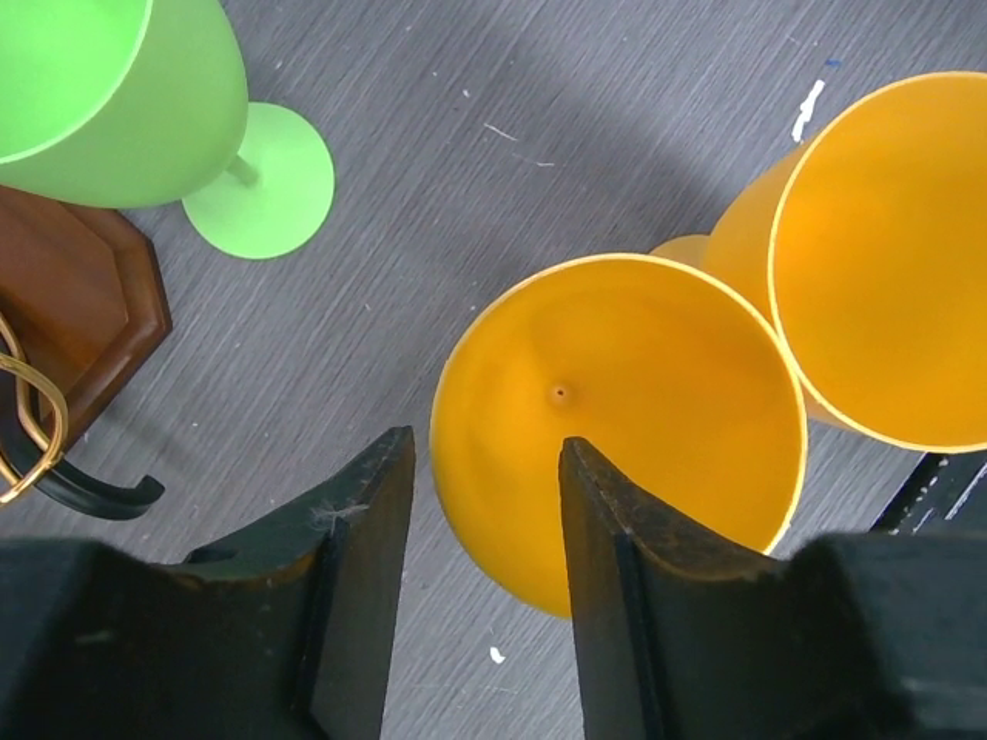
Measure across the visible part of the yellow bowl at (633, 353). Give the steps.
Physical size ≈ 8.1 cm
Edge pixels: (435, 481), (791, 366)
Apparent size = √((791 - 435)² + (481 - 366)²) = 374 px
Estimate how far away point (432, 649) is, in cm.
30.2
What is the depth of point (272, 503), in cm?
29.7
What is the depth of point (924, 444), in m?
0.13
